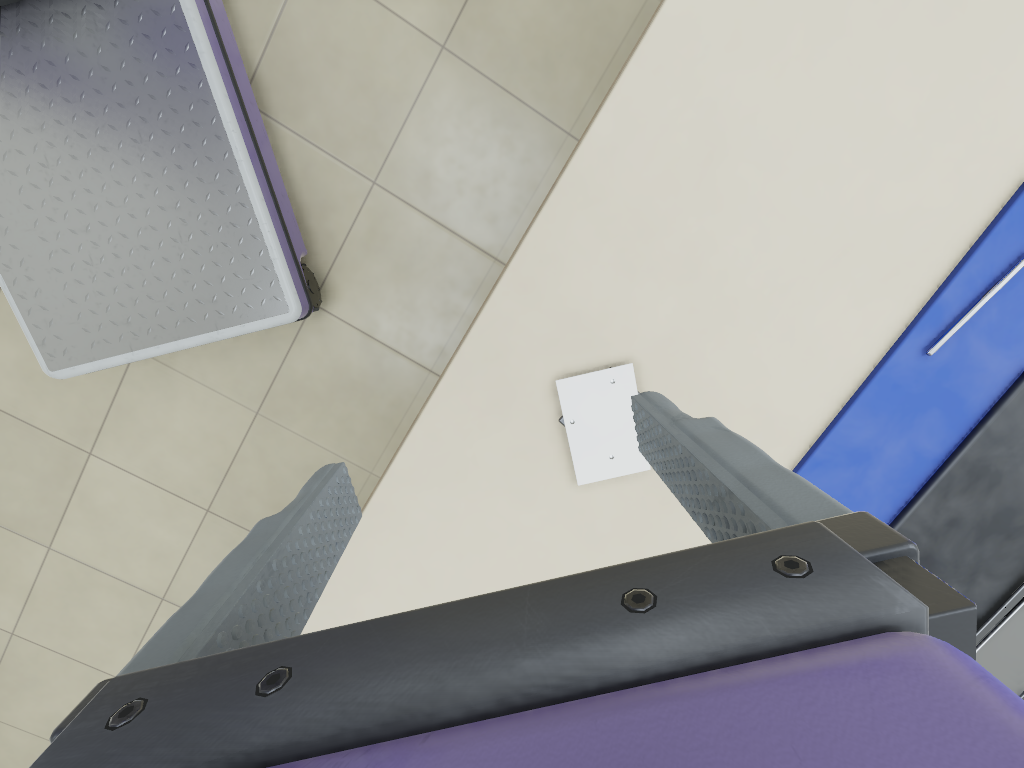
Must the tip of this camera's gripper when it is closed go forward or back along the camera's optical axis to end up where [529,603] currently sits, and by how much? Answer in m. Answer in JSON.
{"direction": "back", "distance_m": 0.116}

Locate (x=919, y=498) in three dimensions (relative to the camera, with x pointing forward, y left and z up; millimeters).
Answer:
(387, -331, -93)

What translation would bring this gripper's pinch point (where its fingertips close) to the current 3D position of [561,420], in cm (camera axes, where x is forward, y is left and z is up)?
(19.0, -4.6, -0.1)

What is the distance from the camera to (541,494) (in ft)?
1.29

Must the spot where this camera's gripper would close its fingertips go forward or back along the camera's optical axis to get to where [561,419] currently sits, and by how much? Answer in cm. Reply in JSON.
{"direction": "forward", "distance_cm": 19.0}

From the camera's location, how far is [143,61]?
2.579 feet

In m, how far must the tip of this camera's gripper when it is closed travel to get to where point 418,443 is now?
0.21

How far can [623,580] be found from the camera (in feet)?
0.22

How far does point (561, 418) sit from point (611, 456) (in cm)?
5.1

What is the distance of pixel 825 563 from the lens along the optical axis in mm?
62

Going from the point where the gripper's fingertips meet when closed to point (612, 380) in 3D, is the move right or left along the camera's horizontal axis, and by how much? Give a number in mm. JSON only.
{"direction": "right", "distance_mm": 84}

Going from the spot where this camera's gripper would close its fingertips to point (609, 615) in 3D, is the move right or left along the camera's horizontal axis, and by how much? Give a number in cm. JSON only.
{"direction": "right", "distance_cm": 2.0}

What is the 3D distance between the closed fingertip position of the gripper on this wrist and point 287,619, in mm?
86

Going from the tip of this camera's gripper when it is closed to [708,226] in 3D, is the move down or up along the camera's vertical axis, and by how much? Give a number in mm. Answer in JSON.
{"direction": "up", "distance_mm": 142}

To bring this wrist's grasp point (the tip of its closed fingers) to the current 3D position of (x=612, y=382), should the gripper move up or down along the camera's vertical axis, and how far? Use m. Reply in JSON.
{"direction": "up", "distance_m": 0.029}

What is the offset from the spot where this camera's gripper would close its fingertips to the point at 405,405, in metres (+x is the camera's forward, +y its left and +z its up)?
(0.955, 0.248, -0.023)

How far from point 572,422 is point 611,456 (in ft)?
0.14

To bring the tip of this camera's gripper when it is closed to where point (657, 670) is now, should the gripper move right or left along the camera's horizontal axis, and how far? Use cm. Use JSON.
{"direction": "right", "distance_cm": 2.3}

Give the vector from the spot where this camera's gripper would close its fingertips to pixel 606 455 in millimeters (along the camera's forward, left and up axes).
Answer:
(195, -82, -29)

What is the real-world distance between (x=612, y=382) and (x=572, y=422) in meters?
0.04
